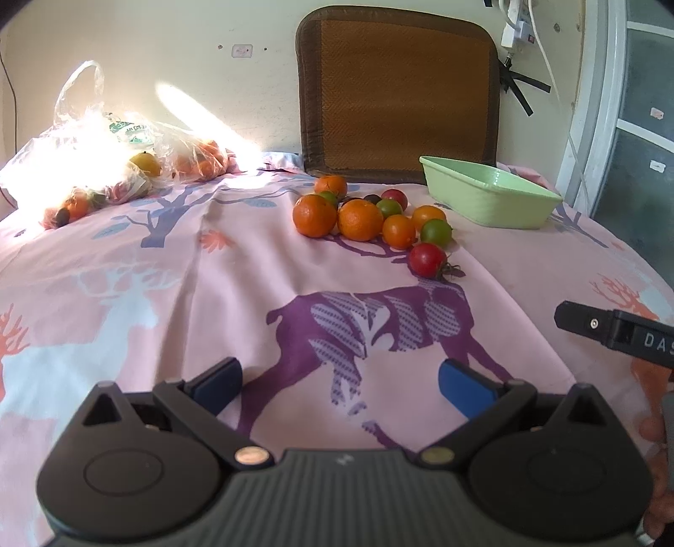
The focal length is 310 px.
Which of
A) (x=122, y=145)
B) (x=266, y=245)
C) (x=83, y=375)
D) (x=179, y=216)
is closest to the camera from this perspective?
(x=83, y=375)

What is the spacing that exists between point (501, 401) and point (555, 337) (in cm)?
15.8

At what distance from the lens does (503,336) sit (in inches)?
7.42

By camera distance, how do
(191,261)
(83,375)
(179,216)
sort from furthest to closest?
1. (179,216)
2. (191,261)
3. (83,375)

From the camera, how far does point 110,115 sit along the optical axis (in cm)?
32.3

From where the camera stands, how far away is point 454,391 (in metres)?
0.12

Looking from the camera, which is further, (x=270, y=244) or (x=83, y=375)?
(x=270, y=244)

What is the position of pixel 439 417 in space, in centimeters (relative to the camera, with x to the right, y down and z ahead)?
(4.6, 6.2, 13.9)

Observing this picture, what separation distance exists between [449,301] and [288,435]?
0.460 feet

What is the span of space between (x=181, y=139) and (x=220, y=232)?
23.4 cm

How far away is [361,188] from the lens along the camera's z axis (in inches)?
16.43

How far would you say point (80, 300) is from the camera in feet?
0.56

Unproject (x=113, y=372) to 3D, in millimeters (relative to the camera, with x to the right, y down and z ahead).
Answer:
(-125, 45, 132)

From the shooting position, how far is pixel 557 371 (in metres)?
0.16

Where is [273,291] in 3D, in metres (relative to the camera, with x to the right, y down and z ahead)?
(-0.046, 0.001, 0.200)

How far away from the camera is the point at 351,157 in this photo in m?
0.51

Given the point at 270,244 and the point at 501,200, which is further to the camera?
the point at 501,200

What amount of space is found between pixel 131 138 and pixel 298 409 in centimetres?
47.2

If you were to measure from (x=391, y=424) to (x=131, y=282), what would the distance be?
19.8 centimetres

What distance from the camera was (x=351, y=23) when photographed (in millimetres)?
375

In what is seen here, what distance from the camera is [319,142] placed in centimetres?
49.7

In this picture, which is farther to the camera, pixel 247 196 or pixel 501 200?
pixel 247 196

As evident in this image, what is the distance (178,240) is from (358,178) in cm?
30.4
